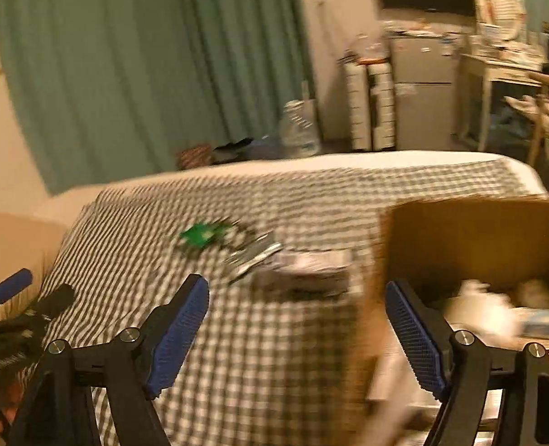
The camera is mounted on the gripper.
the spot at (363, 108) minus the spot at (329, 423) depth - 132.2 centimetres
